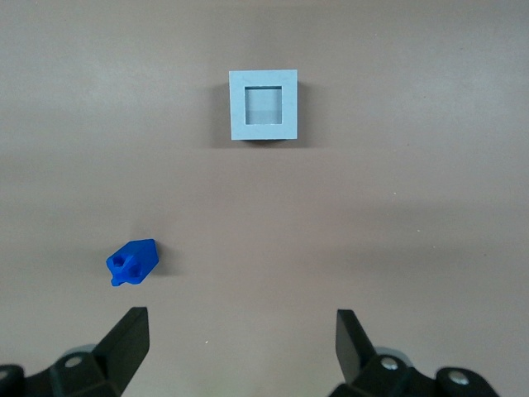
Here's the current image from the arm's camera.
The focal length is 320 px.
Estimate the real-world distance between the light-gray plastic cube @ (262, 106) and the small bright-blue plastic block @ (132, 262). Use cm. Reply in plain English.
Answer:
Between the light-gray plastic cube @ (262, 106) and the small bright-blue plastic block @ (132, 262), the distance is 29.9 centimeters.
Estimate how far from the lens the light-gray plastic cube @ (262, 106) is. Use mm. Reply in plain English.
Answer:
In this image, the depth of the light-gray plastic cube @ (262, 106) is roughly 438 millimeters.
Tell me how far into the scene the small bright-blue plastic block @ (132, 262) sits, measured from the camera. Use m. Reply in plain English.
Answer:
Along the camera's viewing axis, the small bright-blue plastic block @ (132, 262) is 0.476 meters out.
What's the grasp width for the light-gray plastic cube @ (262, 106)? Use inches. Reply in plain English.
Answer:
The real width of the light-gray plastic cube @ (262, 106) is roughly 3.6 inches.
